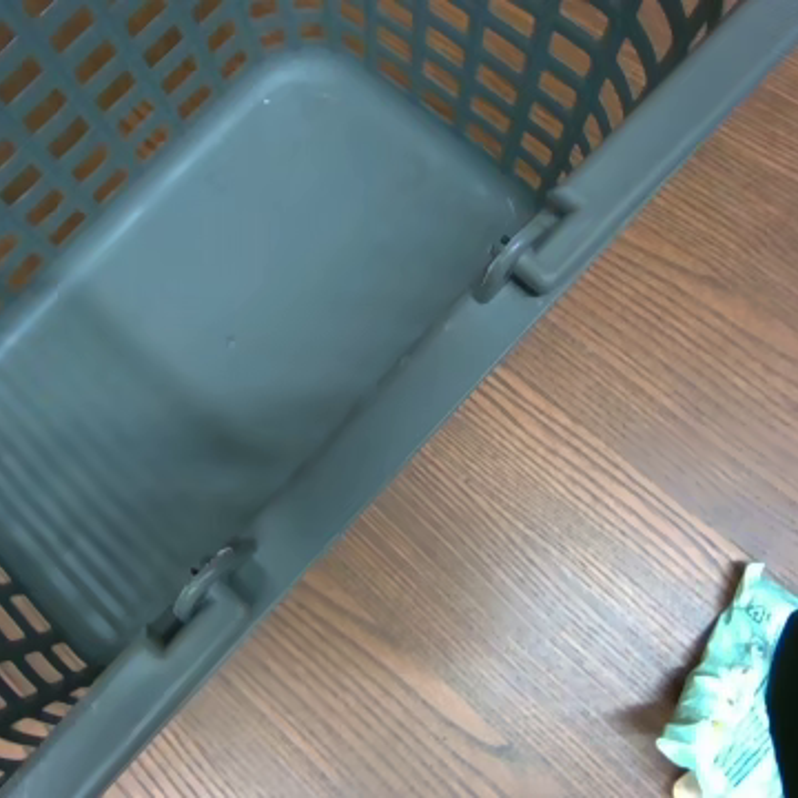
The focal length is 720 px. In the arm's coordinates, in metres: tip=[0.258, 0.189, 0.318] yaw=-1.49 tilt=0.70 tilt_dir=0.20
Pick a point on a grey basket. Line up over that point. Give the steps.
Grey basket: at (295, 380)
Going straight down, the gripper lands at: (400, 596)
Gap right in the image ≈ -0.060 m
Gap up in the image ≈ 0.123 m
Image right, in the arm's axes = (cos(yaw), sin(yaw)) = (cos(-1.49), sin(-1.49)) = (0.081, -0.997)
Image up, in the arm's axes = (-sin(yaw), cos(yaw)) = (0.997, 0.081)
Move = gap right × image right + gap up × image up = -0.060 × (0.081, -0.997) + 0.123 × (0.997, 0.081) = (0.118, 0.070) m
Target = tip + move = (0.258, 0.189) + (0.118, 0.070) = (0.376, 0.259) m
Length of the move = √(0.118² + 0.070²) = 0.137 m
Lined up already (within 0.02 m)? 0.137 ≥ 0.02, so no
